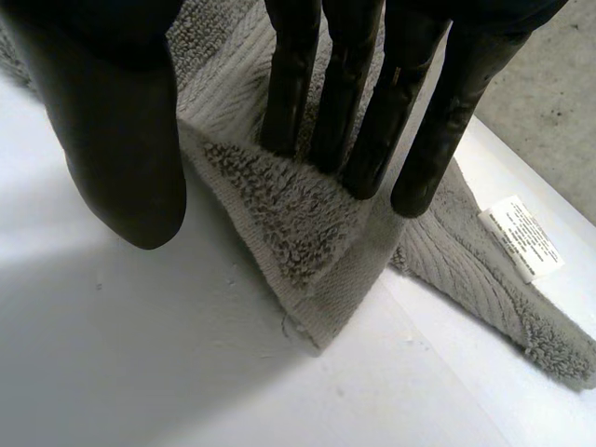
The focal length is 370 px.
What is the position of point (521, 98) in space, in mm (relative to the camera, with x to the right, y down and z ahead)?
(356, -192, 569)

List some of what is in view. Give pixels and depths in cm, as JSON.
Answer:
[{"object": "white label", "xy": [523, 237], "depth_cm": 21.4}]

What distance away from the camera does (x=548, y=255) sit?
0.702 ft

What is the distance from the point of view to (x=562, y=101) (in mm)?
537

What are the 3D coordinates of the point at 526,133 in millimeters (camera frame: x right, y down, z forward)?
(366, -137, 573)

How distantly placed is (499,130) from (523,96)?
59 mm

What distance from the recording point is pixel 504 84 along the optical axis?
581mm

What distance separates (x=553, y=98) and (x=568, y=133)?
0.06 metres

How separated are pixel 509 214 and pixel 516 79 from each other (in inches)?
18.50

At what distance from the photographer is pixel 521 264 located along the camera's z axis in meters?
0.21

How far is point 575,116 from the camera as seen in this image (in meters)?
0.53

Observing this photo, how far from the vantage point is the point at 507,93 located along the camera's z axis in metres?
0.58

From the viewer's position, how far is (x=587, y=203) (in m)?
0.54

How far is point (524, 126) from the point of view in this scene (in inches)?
22.58
